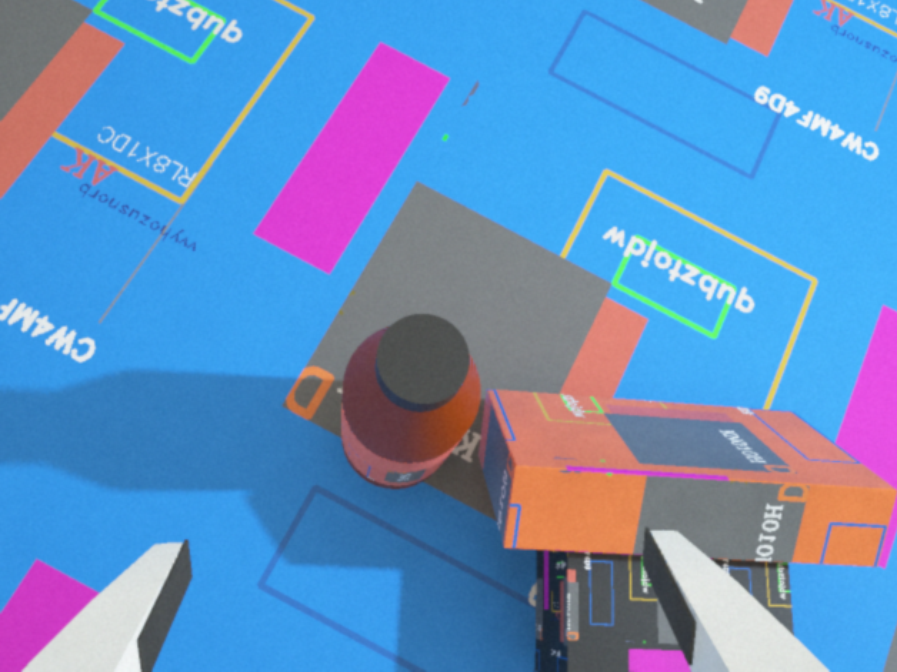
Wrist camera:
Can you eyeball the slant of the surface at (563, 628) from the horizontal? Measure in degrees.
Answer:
88
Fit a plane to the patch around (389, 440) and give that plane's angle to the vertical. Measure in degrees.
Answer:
24
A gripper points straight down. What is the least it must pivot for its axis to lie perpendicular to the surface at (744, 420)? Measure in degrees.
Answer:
57
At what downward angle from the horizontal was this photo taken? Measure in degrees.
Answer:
72
